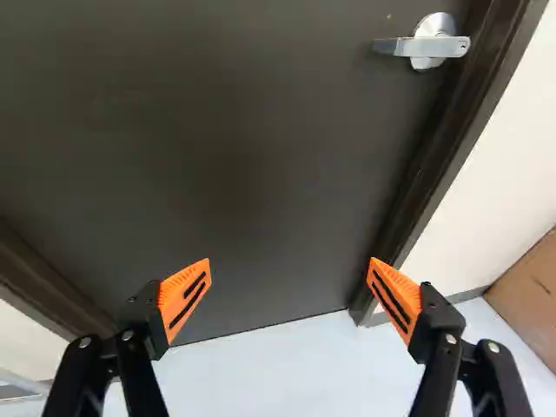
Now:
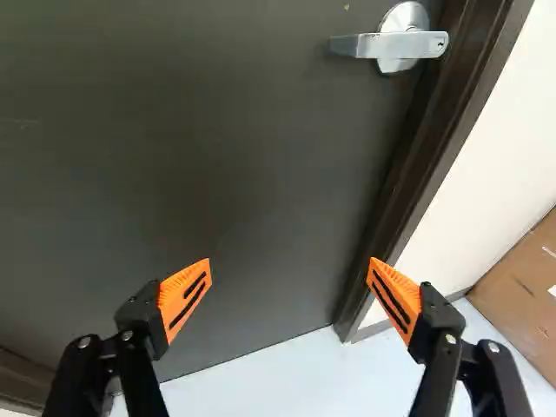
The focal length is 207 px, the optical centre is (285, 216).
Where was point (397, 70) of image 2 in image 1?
[427, 67]
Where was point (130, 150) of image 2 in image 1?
[209, 125]
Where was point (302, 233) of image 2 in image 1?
[331, 210]
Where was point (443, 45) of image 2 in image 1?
[465, 47]
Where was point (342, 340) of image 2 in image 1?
[357, 324]
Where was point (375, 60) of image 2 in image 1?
[409, 58]
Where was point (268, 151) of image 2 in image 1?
[312, 132]
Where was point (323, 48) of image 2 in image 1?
[367, 47]
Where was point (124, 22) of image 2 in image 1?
[223, 24]
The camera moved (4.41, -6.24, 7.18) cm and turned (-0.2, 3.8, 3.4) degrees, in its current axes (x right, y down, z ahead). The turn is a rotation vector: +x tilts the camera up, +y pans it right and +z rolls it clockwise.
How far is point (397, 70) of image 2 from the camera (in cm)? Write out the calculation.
Same point in image 1: (427, 67)
Lens distortion: small
Without the rotation = (427, 67) rotated by (0.2, -3.8, -3.4) degrees = (399, 64)
Parallax in y = 64 - 70 = -6 px, too small to triangulate
Depth ≈ 31.3 cm
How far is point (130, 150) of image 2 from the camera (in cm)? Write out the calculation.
Same point in image 1: (209, 125)
Lens distortion: small
Without the rotation = (209, 125) rotated by (0.2, -3.8, -3.4) degrees = (187, 127)
Parallax in x = 187 - 130 = 57 px
Pixels from centre = 187 - 285 = -98 px
Depth = (focal length * move right - pixels from centre * move ahead) / parallax = (207 * 4.41 - (-98) * 7.18) / 57 = (912.87 - (-703.64)) / 57 = 1616.51 / 57 = 28.4 cm
